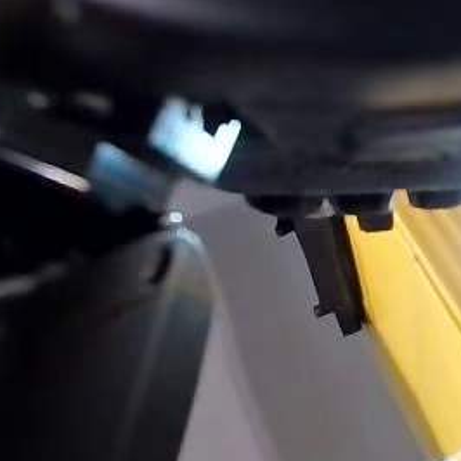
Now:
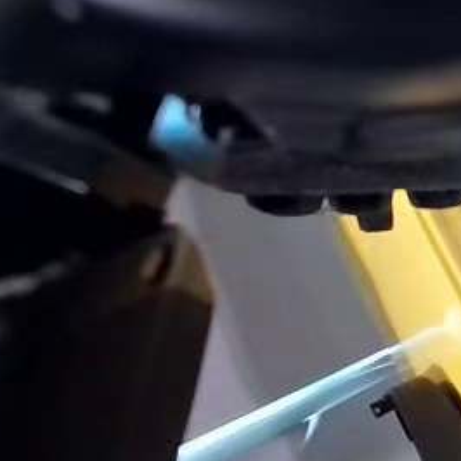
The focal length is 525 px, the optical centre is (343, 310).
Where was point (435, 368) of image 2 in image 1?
out of view
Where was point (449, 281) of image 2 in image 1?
out of view
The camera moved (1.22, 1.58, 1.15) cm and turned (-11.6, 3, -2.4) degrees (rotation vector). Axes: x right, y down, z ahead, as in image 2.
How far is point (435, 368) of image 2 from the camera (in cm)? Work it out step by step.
Same point in image 1: out of view, so can't triangulate
Depth ≈ 33.6 cm
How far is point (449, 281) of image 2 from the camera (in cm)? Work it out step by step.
Same point in image 1: out of view, so can't triangulate
Depth ≈ 21.3 cm
